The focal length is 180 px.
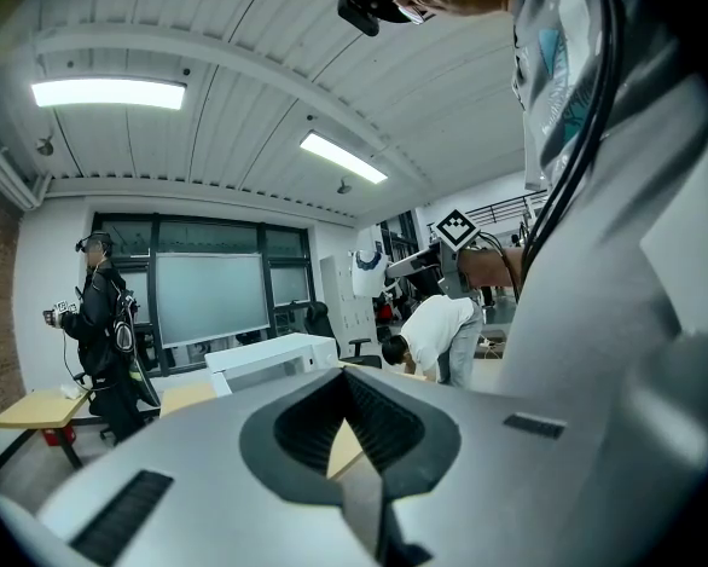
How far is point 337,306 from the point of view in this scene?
9.749 ft

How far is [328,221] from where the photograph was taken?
3477 mm

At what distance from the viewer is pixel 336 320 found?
3020 millimetres

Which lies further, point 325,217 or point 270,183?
point 325,217

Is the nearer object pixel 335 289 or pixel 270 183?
pixel 270 183

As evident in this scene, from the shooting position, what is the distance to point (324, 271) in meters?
3.126

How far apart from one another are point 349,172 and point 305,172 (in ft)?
2.068

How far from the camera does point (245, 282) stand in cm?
250.5

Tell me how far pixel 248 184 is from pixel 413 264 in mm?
2629

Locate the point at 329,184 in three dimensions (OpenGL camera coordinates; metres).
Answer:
(-0.366, 1.521, -2.552)

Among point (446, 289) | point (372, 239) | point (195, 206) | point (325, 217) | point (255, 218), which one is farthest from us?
point (372, 239)

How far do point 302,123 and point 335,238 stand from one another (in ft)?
7.626

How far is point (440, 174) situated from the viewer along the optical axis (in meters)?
2.668

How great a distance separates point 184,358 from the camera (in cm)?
170.1

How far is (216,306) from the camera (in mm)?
2139

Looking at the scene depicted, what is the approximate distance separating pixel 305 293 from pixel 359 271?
3024 mm

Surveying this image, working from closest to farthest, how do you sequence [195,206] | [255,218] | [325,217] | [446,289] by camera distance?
[446,289], [195,206], [255,218], [325,217]

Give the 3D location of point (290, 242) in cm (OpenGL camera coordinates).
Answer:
(-117.3, 76.4, -320.1)

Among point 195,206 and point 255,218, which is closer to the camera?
point 195,206

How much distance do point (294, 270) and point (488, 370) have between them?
3.343 meters

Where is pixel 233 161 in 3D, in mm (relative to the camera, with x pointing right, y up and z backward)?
(-1341, 1383, -1565)

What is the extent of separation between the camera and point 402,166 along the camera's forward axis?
2.181 m

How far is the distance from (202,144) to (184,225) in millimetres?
1242
